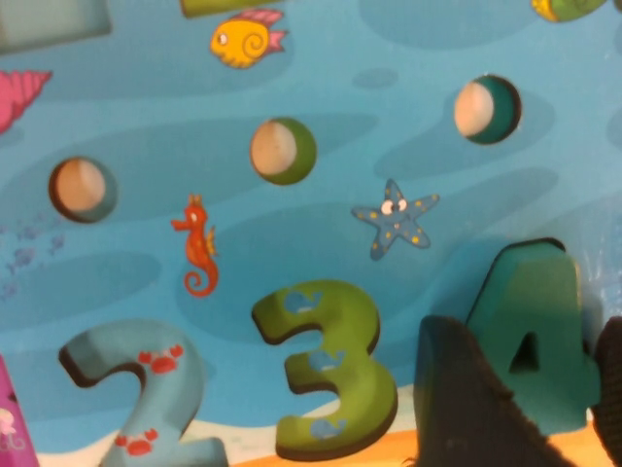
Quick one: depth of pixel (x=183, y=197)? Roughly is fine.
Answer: 12 centimeters
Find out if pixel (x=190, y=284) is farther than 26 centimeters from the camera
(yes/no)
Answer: no
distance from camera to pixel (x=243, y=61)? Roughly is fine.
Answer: 11 centimeters
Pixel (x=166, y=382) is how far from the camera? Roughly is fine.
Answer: 13 centimeters
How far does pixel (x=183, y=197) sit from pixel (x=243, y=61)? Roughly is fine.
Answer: 3 centimeters
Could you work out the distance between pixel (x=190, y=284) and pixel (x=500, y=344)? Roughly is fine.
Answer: 6 centimeters
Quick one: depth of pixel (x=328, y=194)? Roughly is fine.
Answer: 12 centimeters
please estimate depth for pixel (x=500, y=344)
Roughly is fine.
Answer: 12 centimeters
